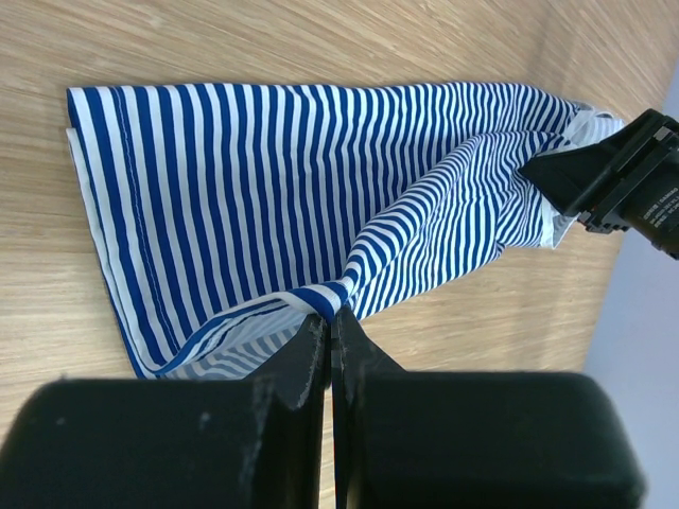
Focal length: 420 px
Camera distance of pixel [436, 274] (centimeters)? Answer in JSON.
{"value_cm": 32.6}

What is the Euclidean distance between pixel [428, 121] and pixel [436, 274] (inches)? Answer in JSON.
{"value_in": 4.5}

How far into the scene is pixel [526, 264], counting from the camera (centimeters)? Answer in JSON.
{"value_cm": 48.6}

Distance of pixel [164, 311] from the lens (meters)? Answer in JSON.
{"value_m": 0.213}

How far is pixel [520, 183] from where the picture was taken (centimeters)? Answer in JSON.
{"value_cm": 38.5}

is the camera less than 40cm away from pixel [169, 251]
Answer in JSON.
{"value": true}

